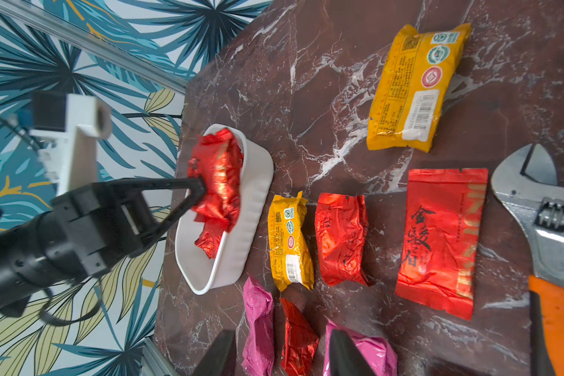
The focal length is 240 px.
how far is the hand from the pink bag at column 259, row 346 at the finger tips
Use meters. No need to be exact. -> I'd put it at 0.23 m.
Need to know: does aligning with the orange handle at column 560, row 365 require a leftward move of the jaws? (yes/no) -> no
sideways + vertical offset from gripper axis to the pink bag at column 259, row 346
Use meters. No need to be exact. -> It's 0.03 m left and 0.19 m down in the gripper's frame.
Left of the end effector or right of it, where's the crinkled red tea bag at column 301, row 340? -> My answer: right.
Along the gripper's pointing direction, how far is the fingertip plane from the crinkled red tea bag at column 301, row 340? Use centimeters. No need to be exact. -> It's 10 cm.
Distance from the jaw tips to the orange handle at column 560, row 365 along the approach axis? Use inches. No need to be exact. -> I'd say 1 in.
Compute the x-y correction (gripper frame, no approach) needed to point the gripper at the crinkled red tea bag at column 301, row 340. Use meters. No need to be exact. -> You'd move 0.02 m right and 0.14 m down.
